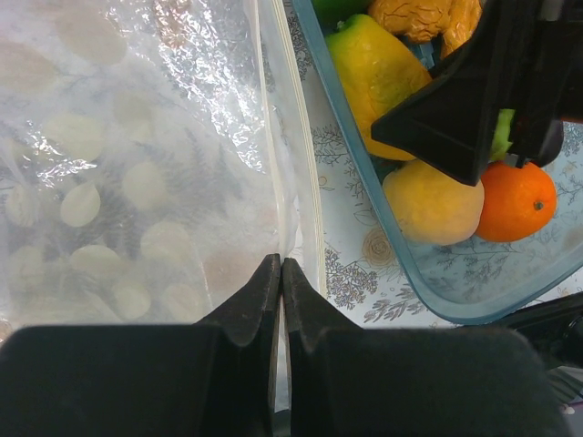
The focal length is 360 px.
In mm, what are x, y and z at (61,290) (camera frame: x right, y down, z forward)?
(-168, 52, 267)

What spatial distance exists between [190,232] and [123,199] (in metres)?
0.056

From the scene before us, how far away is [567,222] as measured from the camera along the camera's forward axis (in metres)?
0.405

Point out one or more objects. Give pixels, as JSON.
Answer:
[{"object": "whitish zipper", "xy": [309, 149]}]

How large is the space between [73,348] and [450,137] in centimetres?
21.6

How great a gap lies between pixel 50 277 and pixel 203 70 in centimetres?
19.3

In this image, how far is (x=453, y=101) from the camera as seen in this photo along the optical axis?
0.191 meters

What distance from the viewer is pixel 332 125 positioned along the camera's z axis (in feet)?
1.008

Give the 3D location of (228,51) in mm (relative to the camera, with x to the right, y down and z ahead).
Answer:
(-44, -132, 276)

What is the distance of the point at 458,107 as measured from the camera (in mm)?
191

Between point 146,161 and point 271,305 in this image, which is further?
point 146,161

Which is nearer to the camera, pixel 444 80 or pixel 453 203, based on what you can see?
pixel 444 80

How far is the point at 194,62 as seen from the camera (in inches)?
10.60

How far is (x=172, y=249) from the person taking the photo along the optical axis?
0.941ft

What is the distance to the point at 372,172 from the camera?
24.2cm

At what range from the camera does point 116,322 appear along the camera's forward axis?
28.4 centimetres

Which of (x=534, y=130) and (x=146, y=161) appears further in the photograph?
(x=146, y=161)

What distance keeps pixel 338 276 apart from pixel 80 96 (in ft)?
0.833
